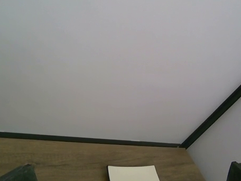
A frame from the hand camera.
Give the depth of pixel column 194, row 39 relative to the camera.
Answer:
631 mm or so.
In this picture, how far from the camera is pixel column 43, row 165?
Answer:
Approximately 576 mm.
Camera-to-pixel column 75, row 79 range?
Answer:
About 584 mm.
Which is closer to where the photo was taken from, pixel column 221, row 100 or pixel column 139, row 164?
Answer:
Pixel column 139, row 164 is the nearer one.
